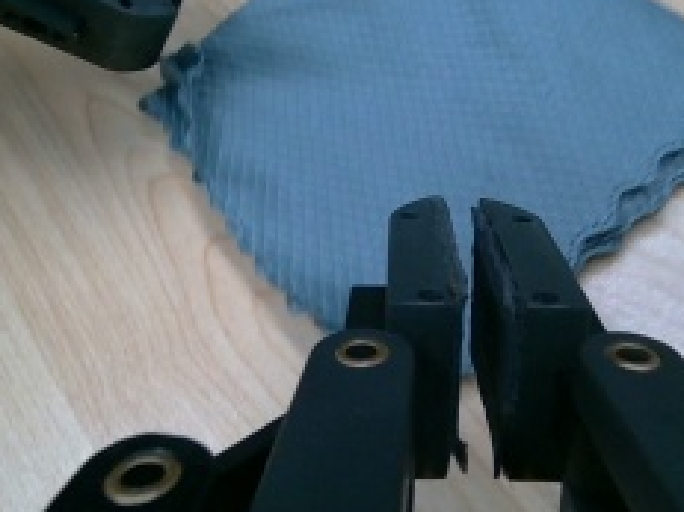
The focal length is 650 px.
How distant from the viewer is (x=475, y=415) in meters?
0.112

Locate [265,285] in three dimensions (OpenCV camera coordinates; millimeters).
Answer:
(-17, 7, 151)

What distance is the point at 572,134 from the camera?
14.7 centimetres

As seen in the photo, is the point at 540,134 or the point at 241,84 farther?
the point at 241,84

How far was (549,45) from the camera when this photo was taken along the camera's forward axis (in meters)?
0.161

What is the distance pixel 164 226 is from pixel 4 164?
6.2 cm

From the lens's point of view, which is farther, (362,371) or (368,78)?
(368,78)

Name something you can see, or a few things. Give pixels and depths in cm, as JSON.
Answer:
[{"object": "cloth", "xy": [463, 69], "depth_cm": 16.6}]

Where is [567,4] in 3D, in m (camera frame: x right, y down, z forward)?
(0.060, -0.068, 0.165)

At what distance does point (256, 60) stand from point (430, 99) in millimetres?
53

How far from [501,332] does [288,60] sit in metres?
0.127

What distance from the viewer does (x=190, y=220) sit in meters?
0.167

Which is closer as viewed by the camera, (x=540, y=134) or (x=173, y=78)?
(x=540, y=134)

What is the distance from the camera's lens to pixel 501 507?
11.4 centimetres

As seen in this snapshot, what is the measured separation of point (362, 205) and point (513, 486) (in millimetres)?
70

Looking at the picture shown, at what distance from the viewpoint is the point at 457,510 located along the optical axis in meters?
0.116

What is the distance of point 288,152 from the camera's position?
0.545ft

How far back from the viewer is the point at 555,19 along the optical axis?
164 mm
